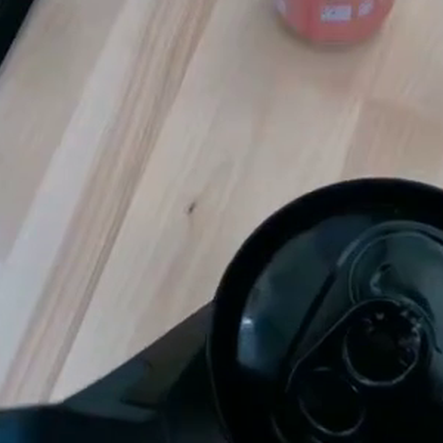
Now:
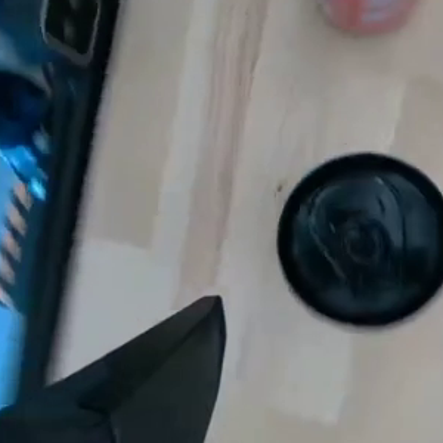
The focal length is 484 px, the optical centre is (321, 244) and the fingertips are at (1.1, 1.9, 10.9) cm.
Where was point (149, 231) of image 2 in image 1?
[13, 240]
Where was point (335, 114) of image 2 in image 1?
[276, 129]
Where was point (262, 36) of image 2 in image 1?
[203, 31]
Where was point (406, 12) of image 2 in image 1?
[377, 22]
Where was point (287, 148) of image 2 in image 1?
[210, 162]
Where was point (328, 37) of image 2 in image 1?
[279, 46]
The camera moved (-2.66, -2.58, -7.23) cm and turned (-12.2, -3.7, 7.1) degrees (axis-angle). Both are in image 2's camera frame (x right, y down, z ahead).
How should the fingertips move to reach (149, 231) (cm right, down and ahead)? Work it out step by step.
Same point in image 1: (13, 240)
Lens distortion: small
With the camera's turn undone = (13, 240) rotated by (12.2, 3.7, -7.1) degrees = (46, 173)
Parallax in x = 46 - 149 = -103 px
Pixels from centre = 46 - 321 = -275 px
Depth = (focal length · move right - pixels from centre · move ahead) / parallax = (484 · (-2.66) - (-275) · (-7.23)) / (-103) = (-1287.44 - 1988.25) / (-103) = -3275.69 / (-103) = 31.8 cm
Right of the camera = (x - centre x) · depth / focal length = (149 - 321) · 31.8 / 484 = -11.3 cm
Down from the camera = (y - centre y) · depth / focal length = (231 - 244) · 31.8 / 484 = -0.9 cm
Offset = (right, down, depth) - fingertips = (-11.3, -0.9, 31.8) - (1.1, 1.9, 10.9) = (-12.4, -2.8, 20.9) cm
Would closing now pinch that exact spot? no
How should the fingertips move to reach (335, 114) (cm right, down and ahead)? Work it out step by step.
Same point in image 1: (276, 129)
Lens distortion: small
With the camera's turn undone = (276, 129) rotated by (12.2, 3.7, -7.1) degrees = (284, 19)
Parallax in y = 19 - 114 = -95 px
Pixels from centre = 19 - 244 = -225 px
Depth = (focal length · move down - pixels from centre · move ahead) / parallax = (484 · (-2.58) - (-225) · (-7.23)) / (-95) = (-1248.72 - 1626.75) / (-95) = -2875.47 / (-95) = 30.3 cm
Right of the camera = (x - centre x) · depth / focal length = (335 - 321) · 30.3 / 484 = 0.9 cm
Down from the camera = (y - centre y) · depth / focal length = (114 - 244) · 30.3 / 484 = -8.1 cm
Offset = (right, down, depth) - fingertips = (0.9, -8.1, 30.3) - (1.1, 1.9, 10.9) = (-0.2, -10.0, 19.4) cm
Would closing now pinch that exact spot? no
